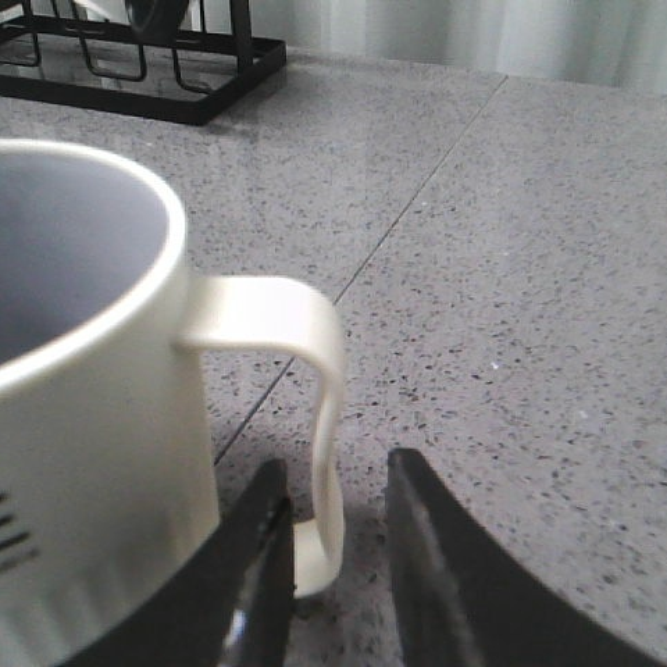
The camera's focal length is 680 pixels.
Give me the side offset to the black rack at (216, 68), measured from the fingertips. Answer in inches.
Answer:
3.2 inches to the left
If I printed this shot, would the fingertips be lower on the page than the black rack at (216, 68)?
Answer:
yes
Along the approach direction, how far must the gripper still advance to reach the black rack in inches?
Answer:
approx. 15.7 inches
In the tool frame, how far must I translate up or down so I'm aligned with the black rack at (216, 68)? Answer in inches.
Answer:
2.6 inches up
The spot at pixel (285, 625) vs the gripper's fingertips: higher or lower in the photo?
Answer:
lower
